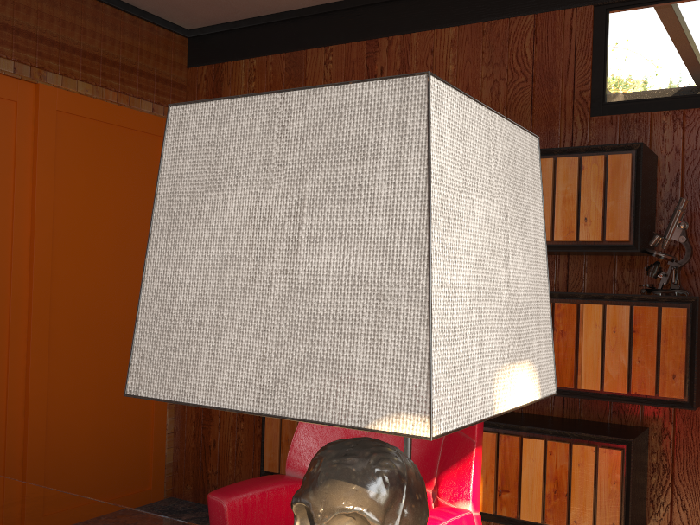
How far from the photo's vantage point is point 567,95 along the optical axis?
125 inches

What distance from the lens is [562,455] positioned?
2799 millimetres

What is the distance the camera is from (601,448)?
273cm

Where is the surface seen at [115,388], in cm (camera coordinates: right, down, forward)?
(-119, 64, 390)

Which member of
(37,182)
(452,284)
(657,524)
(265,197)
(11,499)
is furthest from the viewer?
(37,182)

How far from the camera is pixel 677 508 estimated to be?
2.88 metres

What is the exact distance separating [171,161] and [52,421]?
10.6 ft

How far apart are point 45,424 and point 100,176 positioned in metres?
1.22

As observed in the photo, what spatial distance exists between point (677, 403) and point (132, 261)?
2686 millimetres

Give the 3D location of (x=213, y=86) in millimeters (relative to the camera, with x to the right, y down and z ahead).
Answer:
(-740, -953, 4185)

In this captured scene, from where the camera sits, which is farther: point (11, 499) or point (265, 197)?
point (11, 499)

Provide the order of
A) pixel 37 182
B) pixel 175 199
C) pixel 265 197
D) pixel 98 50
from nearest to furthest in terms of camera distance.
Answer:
pixel 265 197 < pixel 175 199 < pixel 37 182 < pixel 98 50

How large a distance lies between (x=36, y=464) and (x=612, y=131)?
2900mm

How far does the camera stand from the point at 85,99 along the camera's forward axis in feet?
12.2

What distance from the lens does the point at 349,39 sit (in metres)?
3.74

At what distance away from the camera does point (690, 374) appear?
8.58ft

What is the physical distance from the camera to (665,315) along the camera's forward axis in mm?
2635

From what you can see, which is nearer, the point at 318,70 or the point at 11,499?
the point at 11,499

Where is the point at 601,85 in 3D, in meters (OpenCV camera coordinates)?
(1.02, -0.72, 3.11)

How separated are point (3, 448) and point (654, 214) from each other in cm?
293

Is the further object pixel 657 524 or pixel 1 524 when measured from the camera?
pixel 657 524

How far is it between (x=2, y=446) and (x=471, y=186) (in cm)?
332

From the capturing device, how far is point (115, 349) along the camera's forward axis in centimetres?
389
